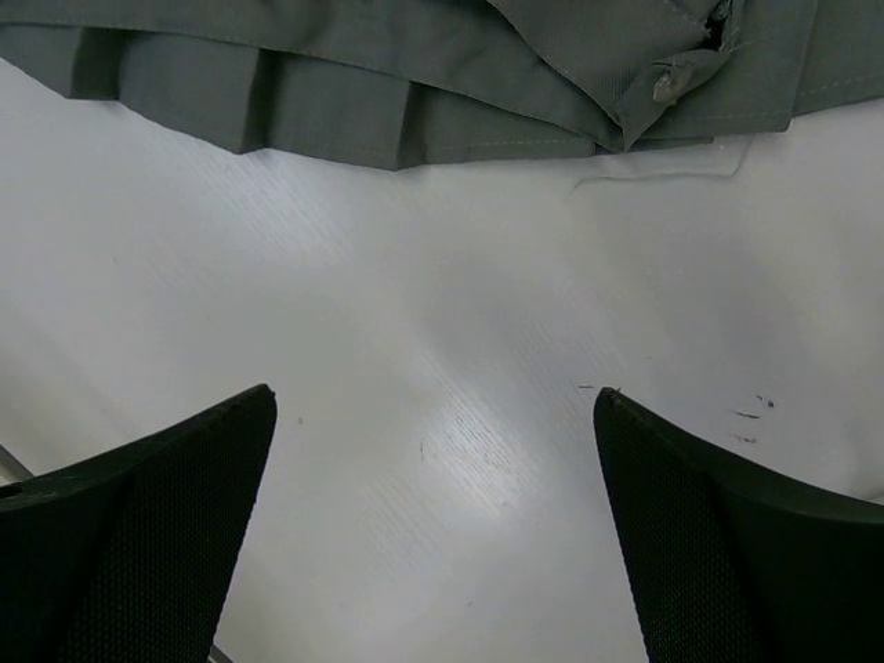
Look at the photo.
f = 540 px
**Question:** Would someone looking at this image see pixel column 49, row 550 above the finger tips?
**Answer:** No.

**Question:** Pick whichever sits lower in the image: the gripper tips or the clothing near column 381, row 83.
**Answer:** The gripper tips are lower in the image.

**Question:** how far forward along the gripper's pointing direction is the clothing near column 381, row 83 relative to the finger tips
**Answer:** About 136 mm, forward only.

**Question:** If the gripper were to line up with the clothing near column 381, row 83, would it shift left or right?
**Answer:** Easy: left.

